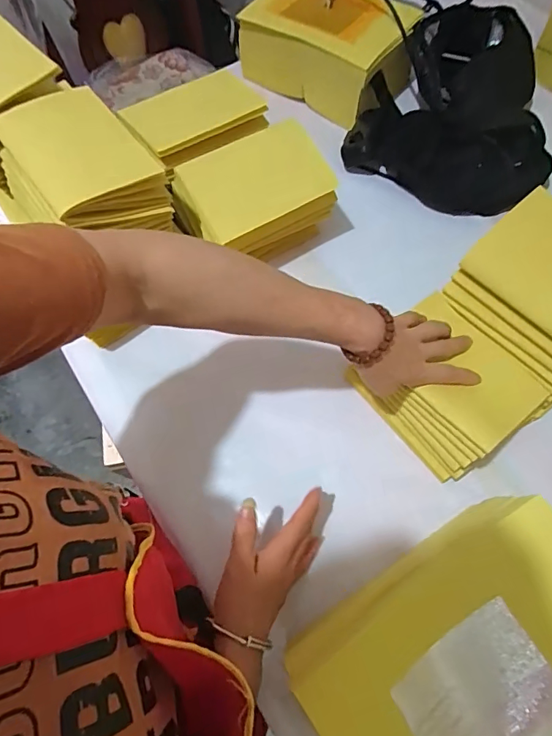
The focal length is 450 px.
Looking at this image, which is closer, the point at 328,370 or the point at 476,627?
the point at 476,627

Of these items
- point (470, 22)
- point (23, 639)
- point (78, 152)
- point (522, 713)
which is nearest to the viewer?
point (23, 639)

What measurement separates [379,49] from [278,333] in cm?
53.2

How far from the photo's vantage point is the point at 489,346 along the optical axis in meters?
0.466

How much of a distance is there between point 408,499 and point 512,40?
26.18 inches

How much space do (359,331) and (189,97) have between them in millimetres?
447

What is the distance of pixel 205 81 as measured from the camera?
0.618 m

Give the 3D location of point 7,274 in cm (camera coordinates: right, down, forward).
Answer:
(-13.4, -4.7, 22.7)

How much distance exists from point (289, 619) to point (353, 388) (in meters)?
0.243

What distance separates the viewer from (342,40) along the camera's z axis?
0.657m

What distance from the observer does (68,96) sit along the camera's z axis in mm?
484

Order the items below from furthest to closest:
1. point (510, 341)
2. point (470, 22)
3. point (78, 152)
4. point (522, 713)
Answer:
point (470, 22) > point (78, 152) > point (510, 341) > point (522, 713)

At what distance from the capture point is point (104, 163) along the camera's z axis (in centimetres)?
49.9

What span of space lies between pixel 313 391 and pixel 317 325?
16.6 cm

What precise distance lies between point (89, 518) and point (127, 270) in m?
0.155

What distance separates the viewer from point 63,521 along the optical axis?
0.196 metres

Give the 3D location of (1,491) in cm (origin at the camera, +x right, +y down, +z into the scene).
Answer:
(-11.4, 5.1, 18.6)

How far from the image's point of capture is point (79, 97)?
0.486m

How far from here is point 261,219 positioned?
0.512m

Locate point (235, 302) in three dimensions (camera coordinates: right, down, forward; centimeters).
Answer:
(-2.9, -4.7, 32.6)

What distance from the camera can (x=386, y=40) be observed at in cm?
64.7

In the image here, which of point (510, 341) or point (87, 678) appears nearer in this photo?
point (87, 678)

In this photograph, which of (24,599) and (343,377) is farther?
(343,377)
